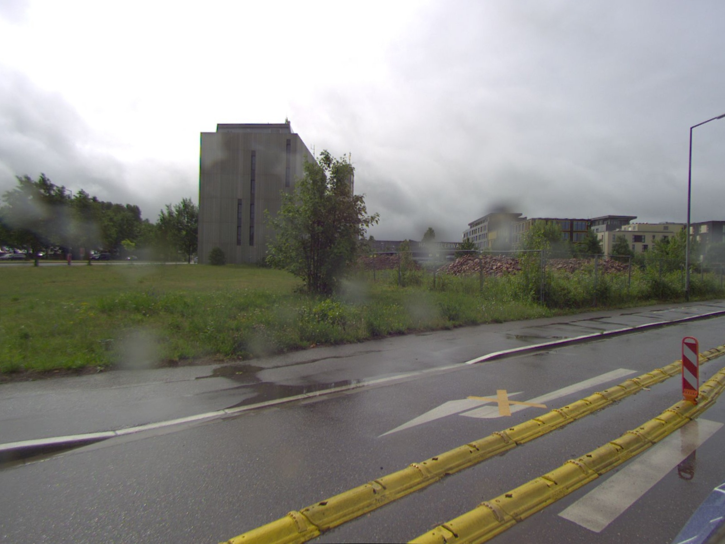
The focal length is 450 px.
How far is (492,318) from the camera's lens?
457 inches

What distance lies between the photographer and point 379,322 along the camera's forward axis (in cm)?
913

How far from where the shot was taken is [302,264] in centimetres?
1627

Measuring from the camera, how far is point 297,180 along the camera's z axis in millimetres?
17134

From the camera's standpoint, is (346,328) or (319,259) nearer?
(346,328)

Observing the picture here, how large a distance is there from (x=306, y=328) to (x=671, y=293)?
808 inches

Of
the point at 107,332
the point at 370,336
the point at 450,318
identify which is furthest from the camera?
the point at 450,318

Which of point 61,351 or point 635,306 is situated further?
point 635,306

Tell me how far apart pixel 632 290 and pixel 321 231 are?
1325 cm

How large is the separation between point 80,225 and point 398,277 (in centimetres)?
5449

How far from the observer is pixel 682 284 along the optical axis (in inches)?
898

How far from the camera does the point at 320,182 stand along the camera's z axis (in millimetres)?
16456

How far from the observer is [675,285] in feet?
71.7

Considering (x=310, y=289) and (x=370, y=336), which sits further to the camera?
(x=310, y=289)

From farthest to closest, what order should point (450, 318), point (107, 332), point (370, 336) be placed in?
point (450, 318), point (370, 336), point (107, 332)

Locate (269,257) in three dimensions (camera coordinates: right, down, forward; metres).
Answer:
(-3.28, -0.51, 15.94)

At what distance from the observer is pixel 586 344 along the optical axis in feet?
30.0

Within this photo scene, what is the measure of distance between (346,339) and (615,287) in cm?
1469

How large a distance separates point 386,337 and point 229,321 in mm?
3157

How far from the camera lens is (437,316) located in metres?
10.7

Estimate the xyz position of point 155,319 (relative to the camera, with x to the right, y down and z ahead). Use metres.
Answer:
(-4.38, 0.97, 9.59)

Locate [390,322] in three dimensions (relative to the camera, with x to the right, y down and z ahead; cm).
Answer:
(61, 104, 977)

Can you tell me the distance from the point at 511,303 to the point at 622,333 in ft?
11.3
